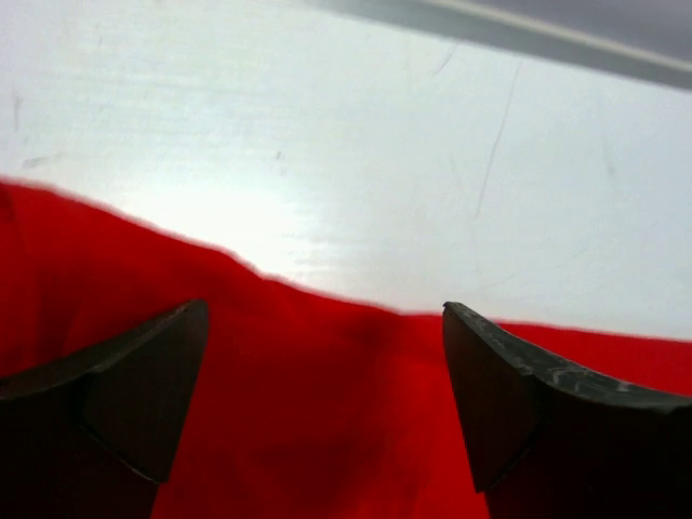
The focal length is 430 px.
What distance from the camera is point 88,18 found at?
0.162 metres

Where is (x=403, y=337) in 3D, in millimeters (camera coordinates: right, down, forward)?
(30, 33, 191)

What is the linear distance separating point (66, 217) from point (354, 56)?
0.147 meters

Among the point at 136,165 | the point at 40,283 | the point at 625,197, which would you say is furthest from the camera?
the point at 625,197

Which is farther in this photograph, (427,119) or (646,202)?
(646,202)

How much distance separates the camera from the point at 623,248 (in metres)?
0.276

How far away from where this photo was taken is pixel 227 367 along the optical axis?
159 mm

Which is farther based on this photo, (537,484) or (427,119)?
(427,119)

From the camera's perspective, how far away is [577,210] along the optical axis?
0.858ft

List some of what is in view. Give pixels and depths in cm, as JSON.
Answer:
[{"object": "red cloth", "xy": [324, 433], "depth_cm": 17.1}]

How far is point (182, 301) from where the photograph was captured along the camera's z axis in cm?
15.6

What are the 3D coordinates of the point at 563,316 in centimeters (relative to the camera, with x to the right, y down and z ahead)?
(13.4, 3.1, 25.0)

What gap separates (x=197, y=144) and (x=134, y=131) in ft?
0.078

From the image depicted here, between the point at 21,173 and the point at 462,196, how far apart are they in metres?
0.195

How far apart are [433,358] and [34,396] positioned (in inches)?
6.30

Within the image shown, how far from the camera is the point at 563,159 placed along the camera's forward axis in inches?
10.23

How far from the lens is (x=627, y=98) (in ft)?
0.949

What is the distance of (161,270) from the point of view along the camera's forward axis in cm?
15.6
